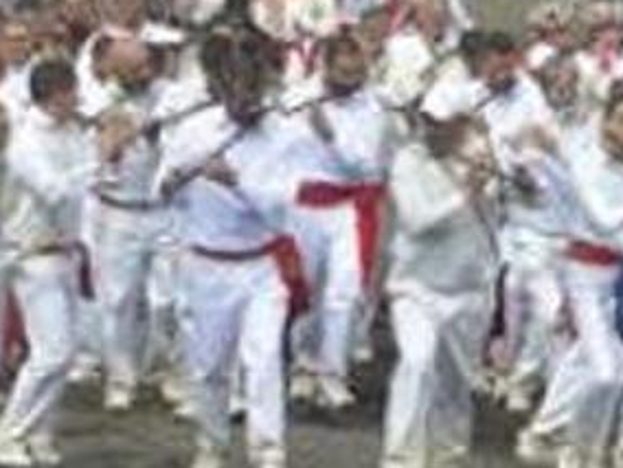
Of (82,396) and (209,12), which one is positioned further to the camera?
(209,12)

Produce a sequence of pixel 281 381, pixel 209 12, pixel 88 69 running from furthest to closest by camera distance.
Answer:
pixel 209 12 → pixel 88 69 → pixel 281 381

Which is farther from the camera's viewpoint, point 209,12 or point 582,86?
point 209,12

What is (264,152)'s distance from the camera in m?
17.0

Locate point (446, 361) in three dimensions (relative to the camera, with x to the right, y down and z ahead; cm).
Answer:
(58, 55, 1733)

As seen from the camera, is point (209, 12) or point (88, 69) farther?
point (209, 12)

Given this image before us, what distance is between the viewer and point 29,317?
17611 millimetres

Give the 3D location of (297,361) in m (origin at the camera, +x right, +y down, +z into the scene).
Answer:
(-0.07, 0.62, 19.62)

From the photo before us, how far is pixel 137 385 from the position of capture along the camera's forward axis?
19680 millimetres

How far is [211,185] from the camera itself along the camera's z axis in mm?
16995

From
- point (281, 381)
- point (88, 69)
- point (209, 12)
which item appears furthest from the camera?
point (209, 12)

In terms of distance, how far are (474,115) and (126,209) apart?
1.83 meters

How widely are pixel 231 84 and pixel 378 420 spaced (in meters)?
2.57

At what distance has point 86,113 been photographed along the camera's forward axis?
742 inches

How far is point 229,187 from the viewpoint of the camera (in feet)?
55.7

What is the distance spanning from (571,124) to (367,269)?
118 cm

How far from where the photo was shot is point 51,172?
707 inches

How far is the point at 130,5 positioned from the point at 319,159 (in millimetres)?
3532

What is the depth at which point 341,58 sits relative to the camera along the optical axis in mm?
17974

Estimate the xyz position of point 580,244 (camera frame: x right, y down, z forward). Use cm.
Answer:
(119, 5, 1780)

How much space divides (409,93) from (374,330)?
2.26 meters

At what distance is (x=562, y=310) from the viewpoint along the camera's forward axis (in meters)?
18.5

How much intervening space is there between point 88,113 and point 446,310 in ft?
8.17
